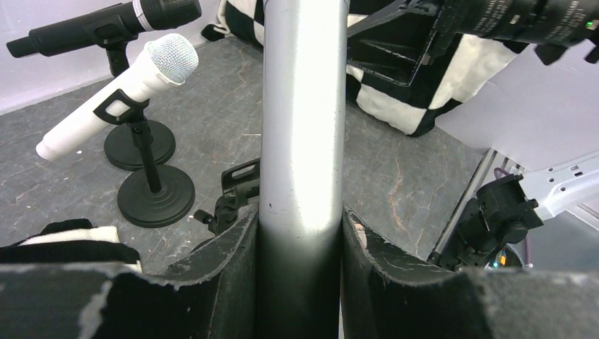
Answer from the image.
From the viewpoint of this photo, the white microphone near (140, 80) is 12 in away.
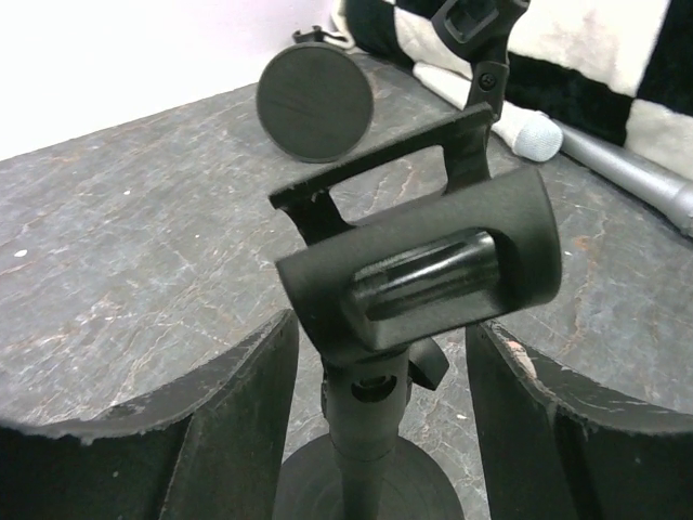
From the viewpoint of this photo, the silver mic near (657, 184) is 16 in away.
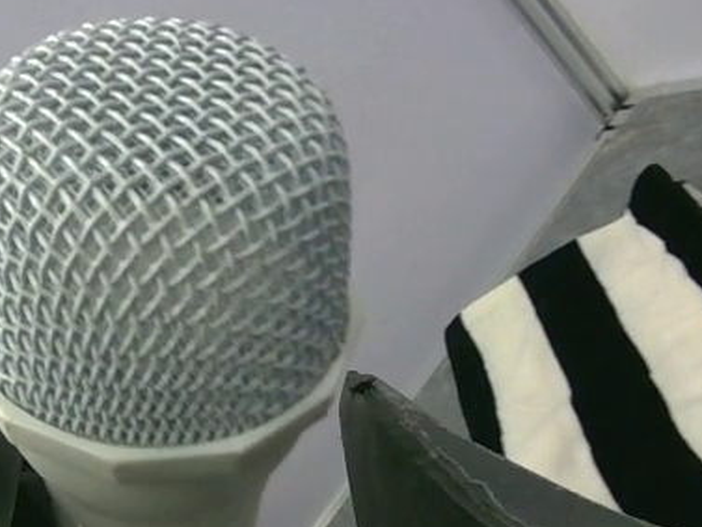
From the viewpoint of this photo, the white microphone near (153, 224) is 3 in away.
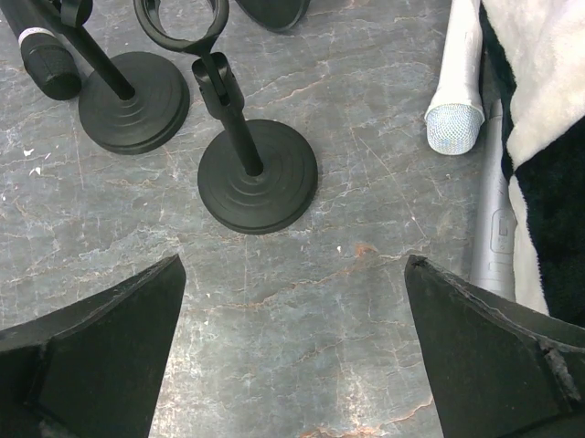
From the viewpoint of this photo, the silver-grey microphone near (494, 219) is 13 in away.
